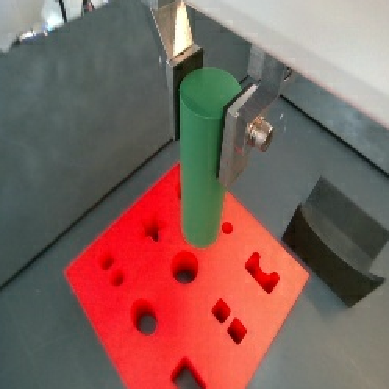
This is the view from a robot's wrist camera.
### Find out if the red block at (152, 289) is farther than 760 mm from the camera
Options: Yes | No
No

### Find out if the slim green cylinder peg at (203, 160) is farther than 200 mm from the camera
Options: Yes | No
No

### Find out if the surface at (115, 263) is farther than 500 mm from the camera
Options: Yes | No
No

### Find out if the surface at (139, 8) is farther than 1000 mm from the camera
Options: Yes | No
No

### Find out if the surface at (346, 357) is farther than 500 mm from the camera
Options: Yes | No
No

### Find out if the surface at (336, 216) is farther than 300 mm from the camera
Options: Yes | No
Yes

